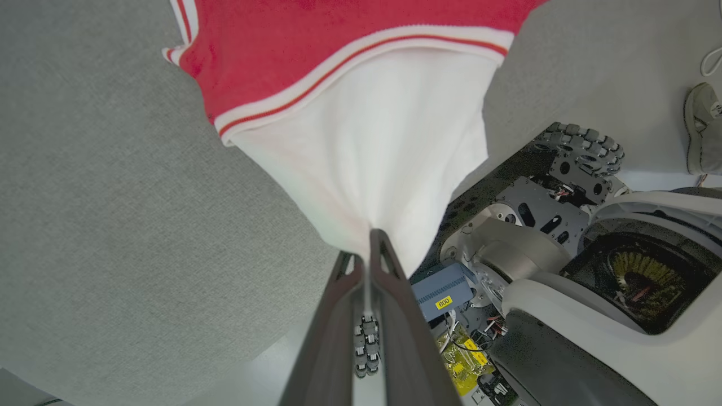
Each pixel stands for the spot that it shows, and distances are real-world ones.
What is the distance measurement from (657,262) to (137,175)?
18.65 inches

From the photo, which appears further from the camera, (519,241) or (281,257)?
(519,241)

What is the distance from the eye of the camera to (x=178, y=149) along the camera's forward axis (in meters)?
0.20

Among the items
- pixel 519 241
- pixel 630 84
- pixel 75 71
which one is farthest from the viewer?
pixel 630 84

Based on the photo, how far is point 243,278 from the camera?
0.24m

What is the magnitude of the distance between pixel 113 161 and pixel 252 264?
0.419 feet

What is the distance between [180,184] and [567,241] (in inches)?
28.20

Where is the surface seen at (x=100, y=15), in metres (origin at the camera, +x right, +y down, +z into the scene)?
(-0.180, -0.137, 0.172)

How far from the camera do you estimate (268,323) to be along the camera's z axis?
0.25 metres

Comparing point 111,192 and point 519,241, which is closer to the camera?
point 111,192

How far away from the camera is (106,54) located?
178 millimetres

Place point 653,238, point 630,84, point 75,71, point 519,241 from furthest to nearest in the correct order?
point 630,84, point 519,241, point 653,238, point 75,71

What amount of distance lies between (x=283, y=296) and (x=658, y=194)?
38.7 centimetres

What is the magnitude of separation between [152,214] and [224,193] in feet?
0.19

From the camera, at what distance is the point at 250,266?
237 millimetres

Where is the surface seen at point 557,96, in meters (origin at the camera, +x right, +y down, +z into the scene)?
(0.210, -0.130, 0.291)

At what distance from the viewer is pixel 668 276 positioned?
0.25 m

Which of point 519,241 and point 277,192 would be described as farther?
point 519,241

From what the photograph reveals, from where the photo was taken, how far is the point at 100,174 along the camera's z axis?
0.19 meters

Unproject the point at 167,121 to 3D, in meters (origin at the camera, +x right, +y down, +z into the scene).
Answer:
(-0.141, -0.068, 0.193)

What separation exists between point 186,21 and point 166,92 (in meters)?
0.05

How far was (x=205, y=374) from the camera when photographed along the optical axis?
9.97 inches

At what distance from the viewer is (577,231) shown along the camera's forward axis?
0.60m
